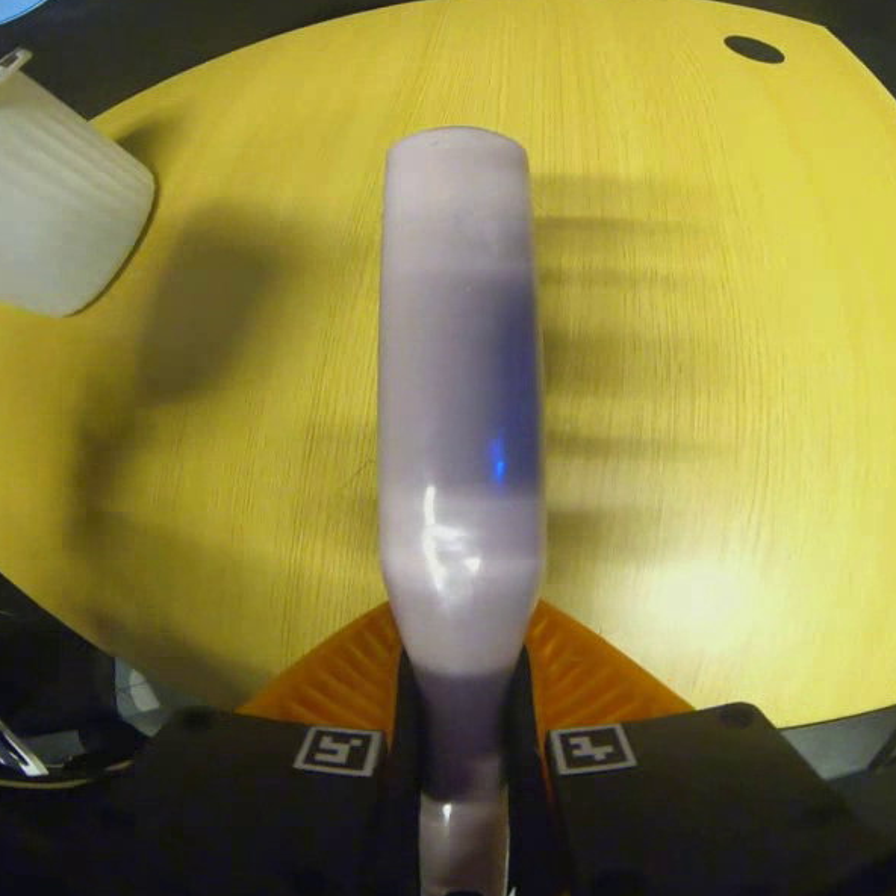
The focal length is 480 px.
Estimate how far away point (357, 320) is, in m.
0.236
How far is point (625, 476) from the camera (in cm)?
20.0
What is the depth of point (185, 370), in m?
0.257
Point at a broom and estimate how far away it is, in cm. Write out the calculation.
Position in the image: (457, 373)
Opposite edges: (380, 535), (543, 532)
Size in pixels = √((543 - 380)² + (535 - 532)²) = 163 px
Real size ≈ 3.4 cm
Depth = focal length × real size / size in pixels = 480 × 3.4 / 163 = 10.0 cm
